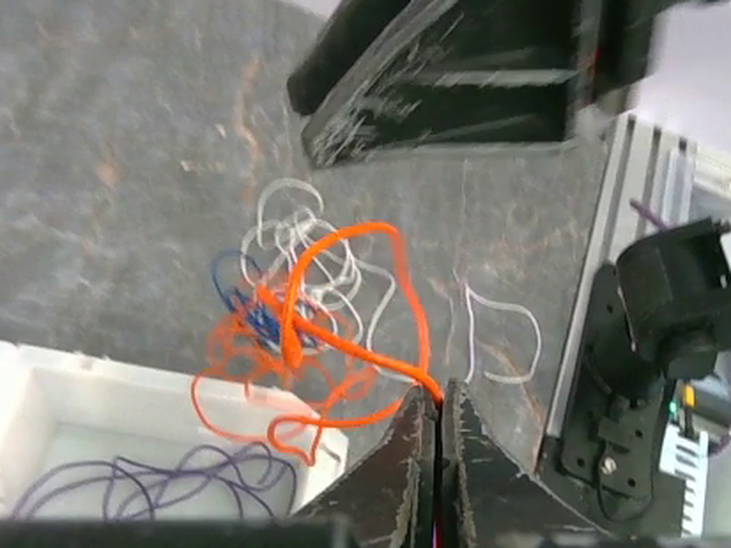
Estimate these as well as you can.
- Given pixel (459, 483) and pixel (308, 220), return the one closer to the camera.
a: pixel (308, 220) b: pixel (459, 483)
- b: pixel (459, 483)
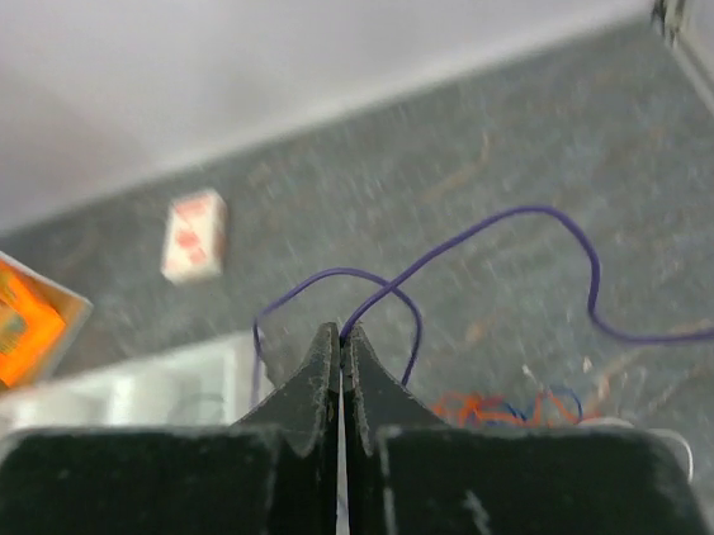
- Given pixel (372, 392) and pixel (213, 307), return the one closer to the camera.
a: pixel (372, 392) b: pixel (213, 307)
- a: pixel (372, 392)
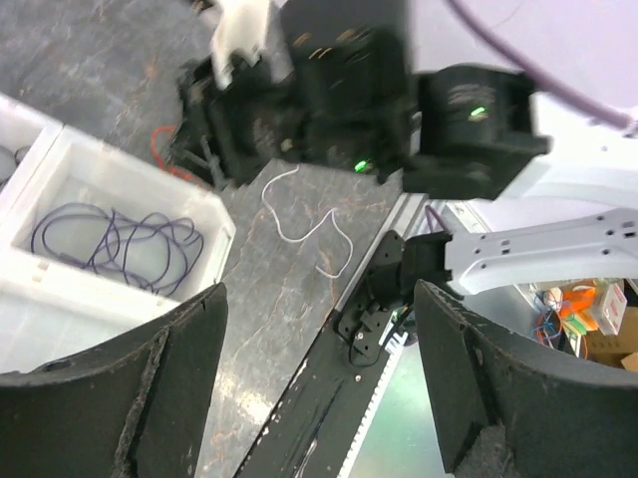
- Given pixel (580, 423) and pixel (378, 53), return the one closer to the camera.
a: pixel (580, 423) b: pixel (378, 53)
- a: pixel (580, 423)
